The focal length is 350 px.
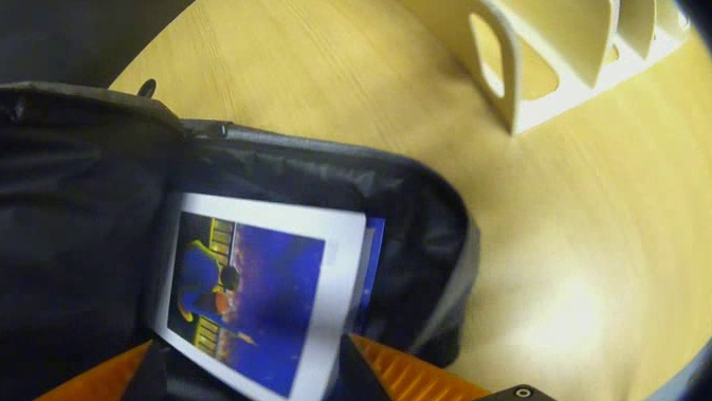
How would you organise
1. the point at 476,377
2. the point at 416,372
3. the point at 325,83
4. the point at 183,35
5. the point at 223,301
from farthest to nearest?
the point at 183,35
the point at 325,83
the point at 223,301
the point at 476,377
the point at 416,372

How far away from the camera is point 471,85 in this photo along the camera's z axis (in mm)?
241

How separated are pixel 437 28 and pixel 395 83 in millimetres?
67

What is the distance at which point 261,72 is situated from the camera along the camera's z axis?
0.335 meters

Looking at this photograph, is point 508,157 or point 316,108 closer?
point 508,157

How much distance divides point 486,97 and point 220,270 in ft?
0.847

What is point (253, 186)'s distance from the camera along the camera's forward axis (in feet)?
0.856

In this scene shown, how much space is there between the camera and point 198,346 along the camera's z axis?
24.6 centimetres

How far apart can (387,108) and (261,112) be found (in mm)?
134

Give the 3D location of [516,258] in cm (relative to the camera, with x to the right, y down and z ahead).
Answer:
(11.1, 4.0, 20.5)

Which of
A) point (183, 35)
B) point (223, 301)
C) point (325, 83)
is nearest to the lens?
point (223, 301)

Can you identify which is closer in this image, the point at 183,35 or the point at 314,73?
the point at 314,73

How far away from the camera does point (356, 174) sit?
23.2 cm

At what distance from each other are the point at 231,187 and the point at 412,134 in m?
0.154

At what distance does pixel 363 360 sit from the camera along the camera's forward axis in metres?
0.123

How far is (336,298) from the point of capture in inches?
8.13

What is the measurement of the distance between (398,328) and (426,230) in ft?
0.236

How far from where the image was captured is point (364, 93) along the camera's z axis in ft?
0.911

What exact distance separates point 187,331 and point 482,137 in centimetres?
30.2

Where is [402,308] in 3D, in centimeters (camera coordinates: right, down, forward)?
(3.4, 7.6, 20.8)

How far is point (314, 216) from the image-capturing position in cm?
22.3

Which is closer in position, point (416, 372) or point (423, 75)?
point (416, 372)

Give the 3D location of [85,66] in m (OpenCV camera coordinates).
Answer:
(-0.467, -0.299, 0.427)
